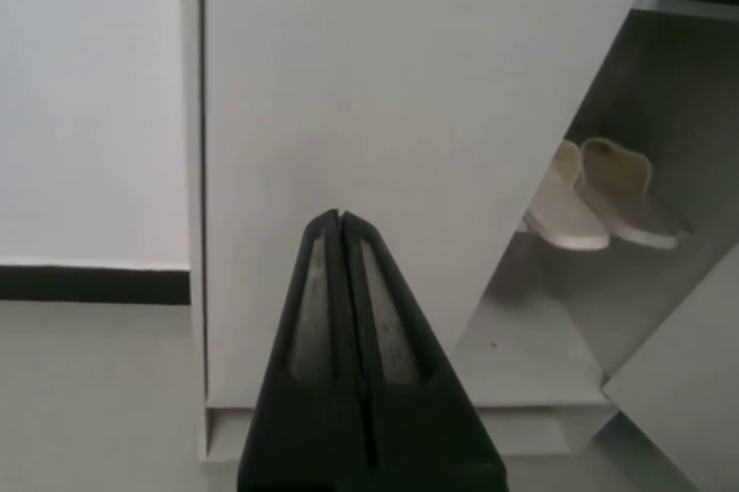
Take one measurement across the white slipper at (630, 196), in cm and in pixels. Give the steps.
Actual size ≈ 13.7 cm
Endpoints: (584, 142), (674, 247)
Size in the image = √((674 − 584)² + (247 − 142)²) = 138 px
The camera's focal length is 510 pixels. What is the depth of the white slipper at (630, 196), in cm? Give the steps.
Distance = focal length × actual size ÷ size in the image = 510 × 13.7 ÷ 138 = 50.6 cm
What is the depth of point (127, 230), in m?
0.692
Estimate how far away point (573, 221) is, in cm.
46.0
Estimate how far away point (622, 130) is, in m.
0.588
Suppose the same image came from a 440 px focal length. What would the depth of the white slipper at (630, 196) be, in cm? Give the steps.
Distance = focal length × actual size ÷ size in the image = 440 × 13.7 ÷ 138 = 43.7 cm
